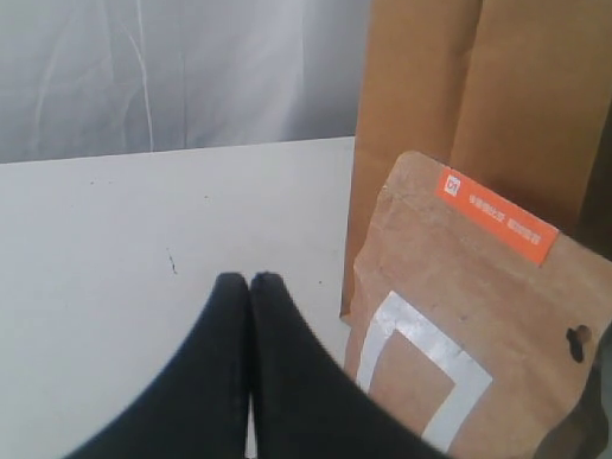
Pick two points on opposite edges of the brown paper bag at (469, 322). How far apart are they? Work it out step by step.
True size ≈ 12.1 cm
Endpoints: (357, 257), (599, 397)
Size in pixels = √((599 − 357)² + (397 − 257)²) = 280 px
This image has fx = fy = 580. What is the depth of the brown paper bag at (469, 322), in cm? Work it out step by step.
Distance = focal length × true size ÷ size in pixels = 580 × 12.1 ÷ 280 = 25.1 cm
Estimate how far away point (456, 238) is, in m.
0.266
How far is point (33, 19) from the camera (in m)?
0.732
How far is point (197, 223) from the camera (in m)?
0.577
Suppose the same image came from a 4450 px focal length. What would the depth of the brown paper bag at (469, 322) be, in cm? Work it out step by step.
Distance = focal length × true size ÷ size in pixels = 4450 × 12.1 ÷ 280 = 192.3 cm
